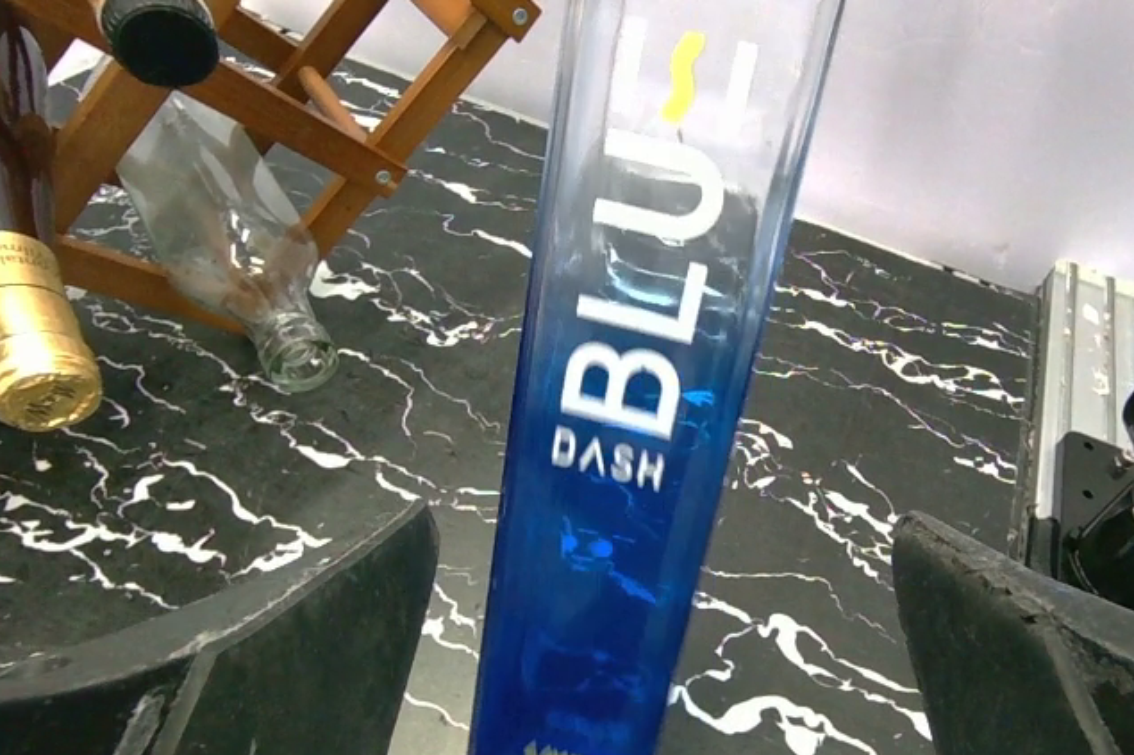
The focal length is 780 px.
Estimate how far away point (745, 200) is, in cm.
17.6
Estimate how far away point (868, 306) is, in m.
0.53
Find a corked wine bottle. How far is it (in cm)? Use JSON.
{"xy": [165, 63], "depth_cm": 22.7}
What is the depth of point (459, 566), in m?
0.35
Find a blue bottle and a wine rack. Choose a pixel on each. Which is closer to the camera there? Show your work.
Blue bottle: pixel (692, 79), depth ≈ 17.0 cm
Wine rack: pixel (286, 107), depth ≈ 34.1 cm
Depths: 17.0 < 34.1
Answer: blue bottle
